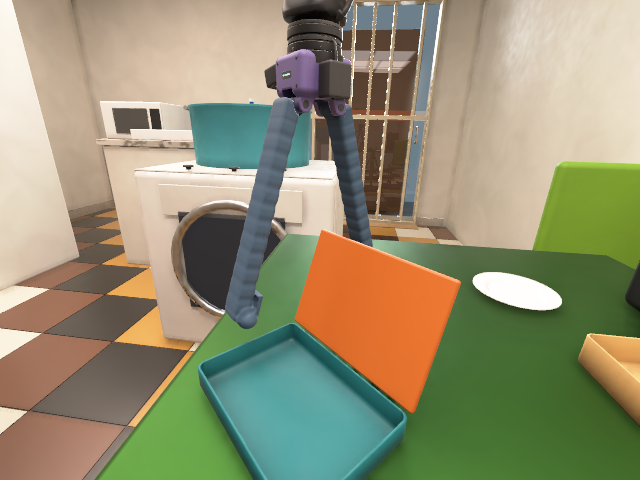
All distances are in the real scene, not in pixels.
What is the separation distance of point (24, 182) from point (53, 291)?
2.530 feet

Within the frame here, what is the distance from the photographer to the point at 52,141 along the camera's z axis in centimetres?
321.3

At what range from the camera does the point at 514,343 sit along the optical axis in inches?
17.55

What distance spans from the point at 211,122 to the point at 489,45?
2686 millimetres

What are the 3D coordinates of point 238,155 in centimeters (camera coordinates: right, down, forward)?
(-35.7, -37.0, 130.4)

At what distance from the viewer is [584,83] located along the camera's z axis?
1.46 meters

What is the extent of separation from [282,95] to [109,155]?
89.48 inches

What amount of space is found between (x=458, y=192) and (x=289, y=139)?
3.26 metres

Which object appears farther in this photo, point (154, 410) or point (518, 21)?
point (518, 21)

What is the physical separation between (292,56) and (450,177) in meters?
3.44

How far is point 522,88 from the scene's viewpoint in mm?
2030

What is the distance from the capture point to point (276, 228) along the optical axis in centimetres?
119.3

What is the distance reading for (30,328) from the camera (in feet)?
5.15

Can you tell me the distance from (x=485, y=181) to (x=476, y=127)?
0.64 meters

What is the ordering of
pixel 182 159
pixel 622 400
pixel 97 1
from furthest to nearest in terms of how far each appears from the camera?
1. pixel 97 1
2. pixel 182 159
3. pixel 622 400

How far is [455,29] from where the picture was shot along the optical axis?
291.6 cm

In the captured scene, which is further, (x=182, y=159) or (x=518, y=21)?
(x=518, y=21)

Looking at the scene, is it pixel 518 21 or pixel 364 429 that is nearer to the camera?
pixel 364 429

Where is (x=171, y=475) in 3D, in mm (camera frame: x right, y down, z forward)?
(-131, 208, 264)

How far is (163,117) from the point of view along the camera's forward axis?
6.511 ft

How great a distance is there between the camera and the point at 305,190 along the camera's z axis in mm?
1153

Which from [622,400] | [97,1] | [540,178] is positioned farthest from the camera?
[97,1]

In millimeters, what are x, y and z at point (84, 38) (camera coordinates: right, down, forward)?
(-2701, -2311, 3415)
